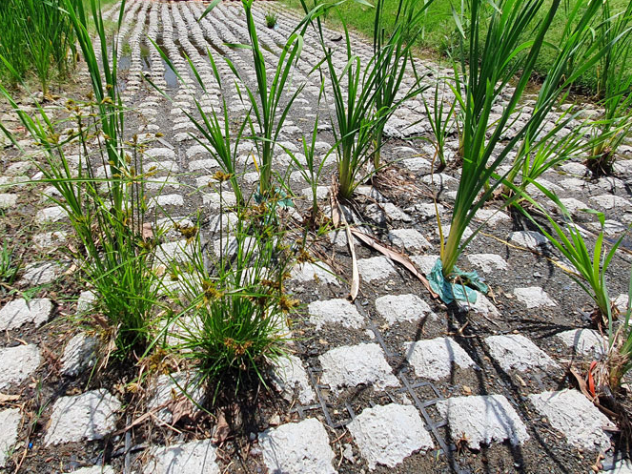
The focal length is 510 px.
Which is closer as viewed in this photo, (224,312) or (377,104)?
(224,312)

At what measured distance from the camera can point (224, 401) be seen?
4.29ft

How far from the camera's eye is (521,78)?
1.40 meters

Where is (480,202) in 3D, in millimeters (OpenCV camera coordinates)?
(459, -103, 1488)

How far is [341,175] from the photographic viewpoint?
2.12 m

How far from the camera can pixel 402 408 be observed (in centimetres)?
132

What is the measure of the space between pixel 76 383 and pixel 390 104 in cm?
154

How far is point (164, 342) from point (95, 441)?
27 cm

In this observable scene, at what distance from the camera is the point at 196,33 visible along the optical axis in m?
5.53

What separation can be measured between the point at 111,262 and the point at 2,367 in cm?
39

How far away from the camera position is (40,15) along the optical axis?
3011mm

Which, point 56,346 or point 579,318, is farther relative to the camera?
point 579,318

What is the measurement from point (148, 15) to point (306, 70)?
4.09 m

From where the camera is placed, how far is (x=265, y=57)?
4.22 meters

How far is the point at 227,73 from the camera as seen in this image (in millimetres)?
3924

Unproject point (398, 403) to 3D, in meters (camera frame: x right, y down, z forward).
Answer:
(0.20, 0.41, 1.33)

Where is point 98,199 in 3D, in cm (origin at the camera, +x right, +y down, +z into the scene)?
(-57, -10, 127)

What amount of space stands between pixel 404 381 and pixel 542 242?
3.07 ft

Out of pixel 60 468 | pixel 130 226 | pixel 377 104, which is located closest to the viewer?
pixel 60 468

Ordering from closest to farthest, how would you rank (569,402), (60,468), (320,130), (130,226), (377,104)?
(60,468), (569,402), (130,226), (377,104), (320,130)

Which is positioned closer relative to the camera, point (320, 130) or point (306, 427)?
point (306, 427)

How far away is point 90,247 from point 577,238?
1.38 metres

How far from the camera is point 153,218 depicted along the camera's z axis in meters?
1.94
